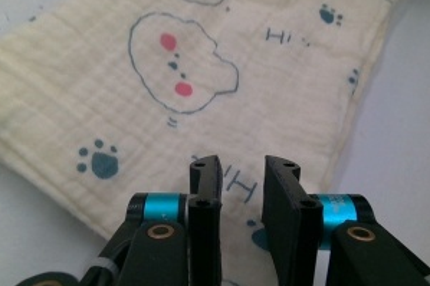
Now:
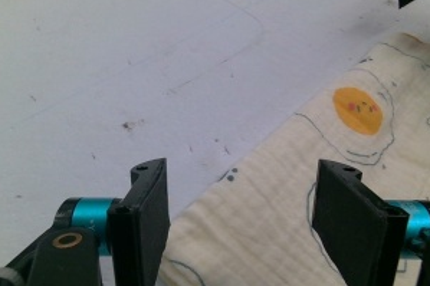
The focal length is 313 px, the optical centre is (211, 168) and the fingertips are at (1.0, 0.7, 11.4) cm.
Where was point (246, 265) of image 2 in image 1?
[45, 94]
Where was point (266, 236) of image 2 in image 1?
[76, 67]
